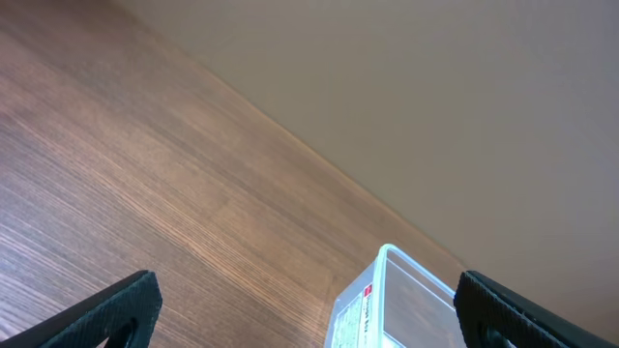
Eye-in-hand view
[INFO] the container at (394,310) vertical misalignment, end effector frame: down by 225 mm
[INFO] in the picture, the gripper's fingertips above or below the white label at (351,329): above
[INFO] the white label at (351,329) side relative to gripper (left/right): right
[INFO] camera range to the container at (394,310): 358 mm
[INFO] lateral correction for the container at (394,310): right
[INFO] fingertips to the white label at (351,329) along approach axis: 116 mm
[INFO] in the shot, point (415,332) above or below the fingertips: below
